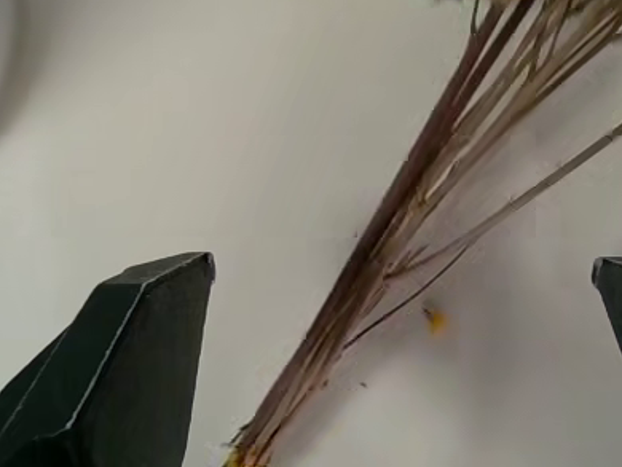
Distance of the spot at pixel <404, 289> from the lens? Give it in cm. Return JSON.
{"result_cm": 12.4}

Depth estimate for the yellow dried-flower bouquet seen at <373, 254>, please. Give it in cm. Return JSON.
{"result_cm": 12.4}

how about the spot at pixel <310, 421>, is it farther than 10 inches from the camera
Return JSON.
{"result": false}

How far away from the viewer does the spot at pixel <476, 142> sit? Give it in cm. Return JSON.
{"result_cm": 11.9}

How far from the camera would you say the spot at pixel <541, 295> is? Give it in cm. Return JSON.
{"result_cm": 11.4}

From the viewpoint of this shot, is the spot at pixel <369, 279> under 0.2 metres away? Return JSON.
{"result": true}

